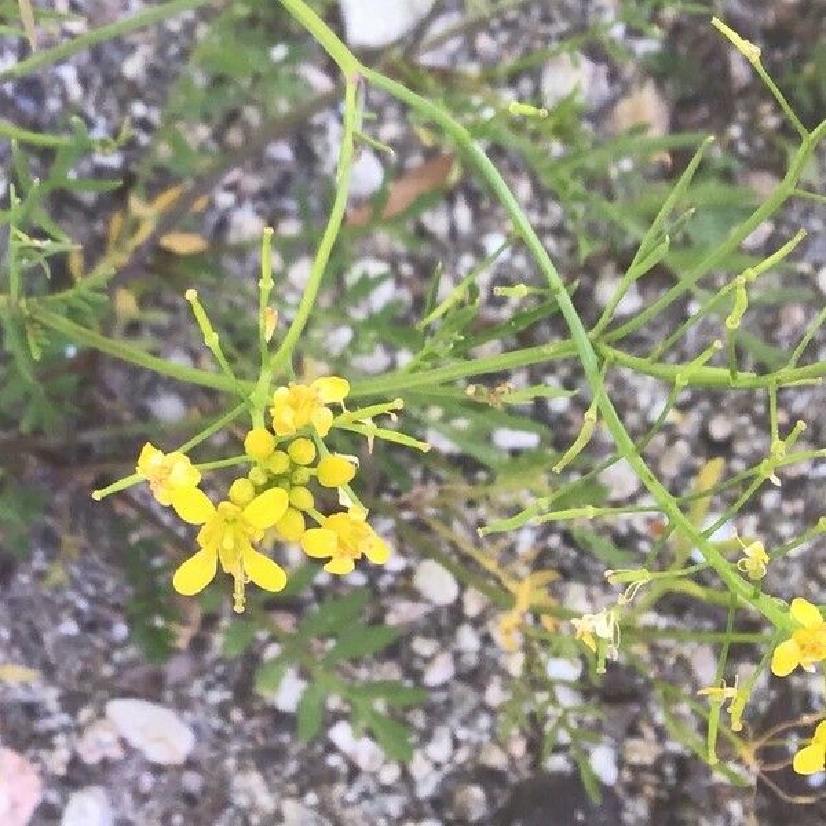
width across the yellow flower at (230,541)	1.5 cm
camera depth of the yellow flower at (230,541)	19.6 cm
